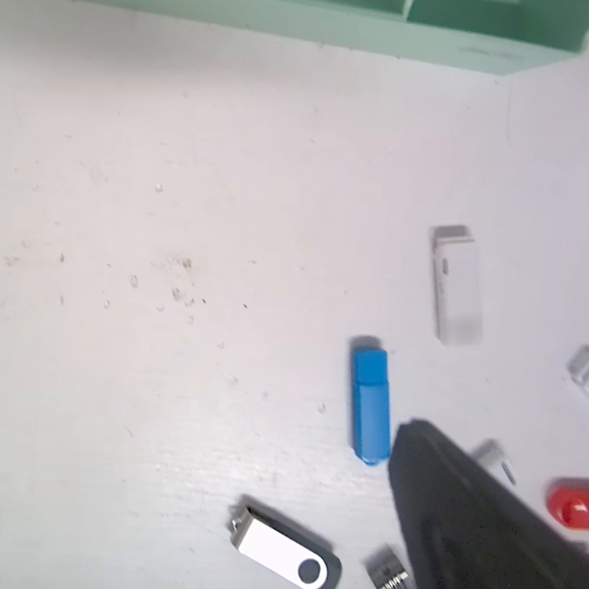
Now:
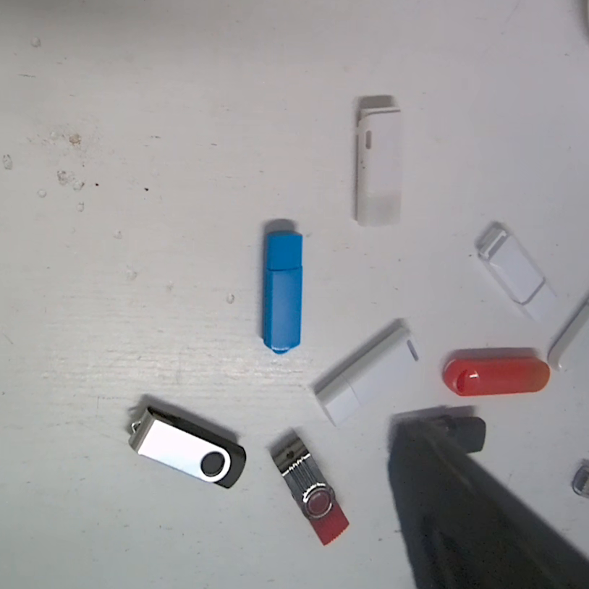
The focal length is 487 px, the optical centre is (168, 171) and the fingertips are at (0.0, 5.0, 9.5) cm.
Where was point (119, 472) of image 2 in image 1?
[221, 569]
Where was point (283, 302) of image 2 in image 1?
[372, 415]
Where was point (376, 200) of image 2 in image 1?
[457, 321]
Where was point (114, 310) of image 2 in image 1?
[218, 411]
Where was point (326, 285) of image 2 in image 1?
[413, 400]
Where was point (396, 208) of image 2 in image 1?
[477, 329]
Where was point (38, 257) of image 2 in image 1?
[155, 360]
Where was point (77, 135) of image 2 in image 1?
[188, 260]
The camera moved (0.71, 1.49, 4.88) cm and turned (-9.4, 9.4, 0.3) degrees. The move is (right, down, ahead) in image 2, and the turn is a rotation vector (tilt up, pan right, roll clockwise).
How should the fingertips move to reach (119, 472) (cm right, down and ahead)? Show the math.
Same point in image 1: (221, 569)
Lens distortion: small, but non-square pixels can throw off triangulation
Depth ~ 22.6 cm
Right of the camera ~ -2.3 cm
Down from the camera ~ 13.1 cm
Offset = (right, down, depth) - fingertips = (-2.3, 13.1, 22.6) - (0.0, 5.0, 9.5) = (-2.3, 8.1, 13.1) cm
Would the fingertips close on that exact spot? no
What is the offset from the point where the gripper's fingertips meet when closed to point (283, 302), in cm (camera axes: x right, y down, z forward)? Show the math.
Same point in image 1: (372, 415)
Lens distortion: small, but non-square pixels can throw off triangulation
Depth ~ 22.2 cm
Right of the camera ~ 5.3 cm
Down from the camera ~ 5.6 cm
Offset = (right, down, depth) - fingertips = (5.3, 5.6, 22.2) - (0.0, 5.0, 9.5) = (5.3, 0.6, 12.7) cm
Would the fingertips close on that exact spot? no
